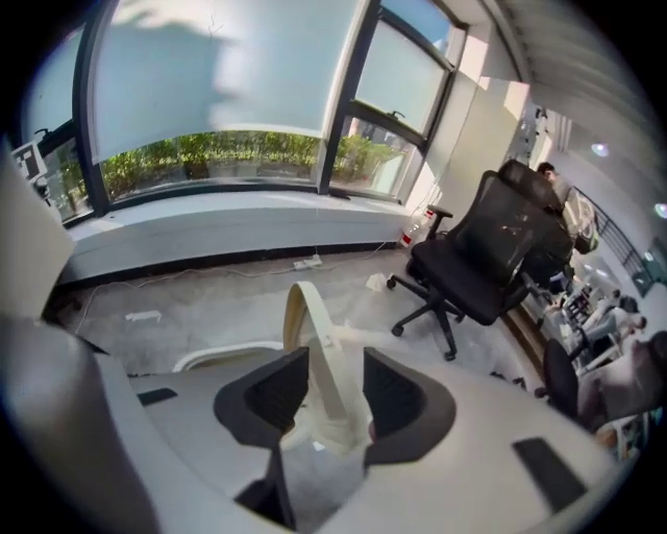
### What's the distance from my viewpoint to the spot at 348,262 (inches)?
From the viewpoint of this photo, the spot at 348,262 is 47.4 in away.

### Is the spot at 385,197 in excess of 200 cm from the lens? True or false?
false

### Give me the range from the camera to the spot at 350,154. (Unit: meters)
The camera is separated from the spot at 350,154 by 1.080 m.

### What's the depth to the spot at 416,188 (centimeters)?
In this image, the depth of the spot at 416,188 is roughly 132.0 cm.

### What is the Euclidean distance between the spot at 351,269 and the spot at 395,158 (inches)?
The spot at 351,269 and the spot at 395,158 sit about 44.4 in from each other.

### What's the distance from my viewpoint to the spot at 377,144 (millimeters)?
From the lens, the spot at 377,144 is about 1083 mm away.

